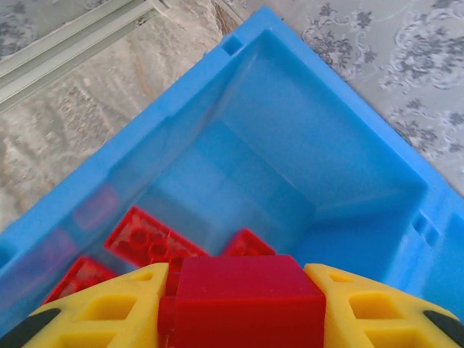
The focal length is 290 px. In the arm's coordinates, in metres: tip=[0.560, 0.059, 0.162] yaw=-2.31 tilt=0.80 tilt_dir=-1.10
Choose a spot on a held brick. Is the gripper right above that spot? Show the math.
Held brick: at (247, 293)
Spot straight below the gripper: (239, 281)
Gap right in the image: about -0.007 m (measured in the arm's xy plane; from this camera angle, the point appears right of the landing spot)
Gap up in the image: about -0.001 m
Image right, in the arm's axes = (cos(yaw), sin(yaw)) = (cos(-2.31), sin(-2.31)) = (-0.674, -0.739)
Image up, in the arm's axes = (-sin(yaw), cos(yaw)) = (0.739, -0.674)
Move = gap right * image right + gap up * image up = -0.007 * (-0.674, -0.739) + (-0.001) * (0.739, -0.674) = (0.004, 0.006) m
Goal = tip + move = (0.560, 0.059) + (0.004, 0.006) = (0.564, 0.065) m
Distance to move = sqrt(0.004^2 + 0.006^2) = 0.007 m
Lined up (within 0.02 m)? 0.007 < 0.02, so yes
